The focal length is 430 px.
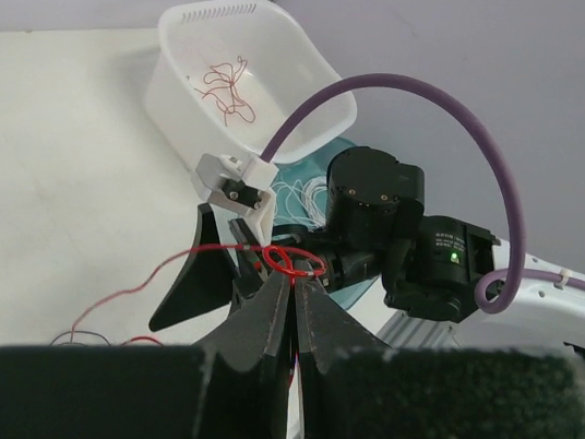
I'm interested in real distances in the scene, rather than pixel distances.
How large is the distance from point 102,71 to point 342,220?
0.559m

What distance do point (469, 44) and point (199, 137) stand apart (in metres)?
0.473

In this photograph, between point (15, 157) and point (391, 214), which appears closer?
point (391, 214)

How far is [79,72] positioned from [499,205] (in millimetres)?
738

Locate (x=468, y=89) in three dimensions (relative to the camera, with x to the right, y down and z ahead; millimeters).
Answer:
(304, -225, 732)

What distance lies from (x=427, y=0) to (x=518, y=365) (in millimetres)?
822

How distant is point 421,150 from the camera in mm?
822

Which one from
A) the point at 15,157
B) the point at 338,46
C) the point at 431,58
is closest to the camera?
the point at 15,157

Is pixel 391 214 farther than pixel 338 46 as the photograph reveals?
No

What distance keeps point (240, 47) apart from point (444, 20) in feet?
1.240

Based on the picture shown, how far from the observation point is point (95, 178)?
59.9 cm

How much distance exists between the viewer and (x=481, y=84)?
71.7cm

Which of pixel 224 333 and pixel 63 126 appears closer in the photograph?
pixel 224 333

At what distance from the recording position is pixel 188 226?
650mm

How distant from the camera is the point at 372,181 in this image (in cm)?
30.3

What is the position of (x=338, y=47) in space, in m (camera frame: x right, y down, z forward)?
(0.094, -0.347, 0.861)

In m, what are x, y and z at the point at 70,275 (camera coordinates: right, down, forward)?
(-0.272, 0.069, 0.523)

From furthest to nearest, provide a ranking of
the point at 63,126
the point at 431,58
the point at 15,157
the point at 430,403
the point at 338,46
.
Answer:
the point at 338,46 > the point at 431,58 > the point at 63,126 > the point at 15,157 > the point at 430,403

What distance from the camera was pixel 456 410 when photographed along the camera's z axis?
3.1cm

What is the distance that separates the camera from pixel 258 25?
0.808 m

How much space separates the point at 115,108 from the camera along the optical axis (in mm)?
667

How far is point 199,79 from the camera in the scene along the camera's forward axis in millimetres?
791

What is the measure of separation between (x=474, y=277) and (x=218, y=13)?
61.6 cm
